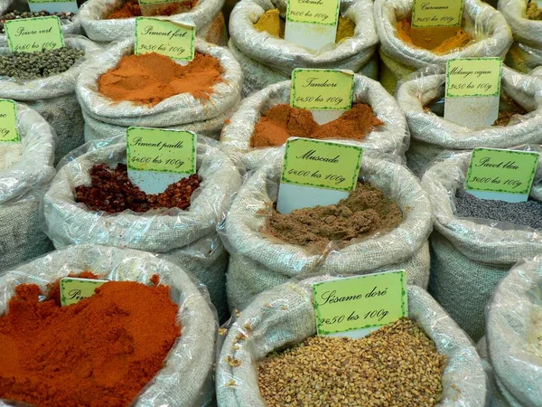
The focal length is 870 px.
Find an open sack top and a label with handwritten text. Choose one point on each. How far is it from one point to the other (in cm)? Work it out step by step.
Open sack top: pixel (168, 105), depth ≈ 126.1 cm
Label with handwritten text: pixel (359, 302), depth ≈ 101.6 cm
Gap across the image ≈ 36.1 cm
Depth gap = 126.1 − 101.6 = 24.5 cm
Distance = √(gap across the image² + depth gap²) = √(36.1² + 24.5²) = 43.6 cm
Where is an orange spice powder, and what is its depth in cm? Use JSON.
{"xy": [159, 78], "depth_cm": 137.7}
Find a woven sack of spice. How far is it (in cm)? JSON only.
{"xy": [300, 261], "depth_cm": 102.8}
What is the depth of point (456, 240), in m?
1.091
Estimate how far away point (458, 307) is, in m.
1.143
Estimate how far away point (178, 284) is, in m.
1.026
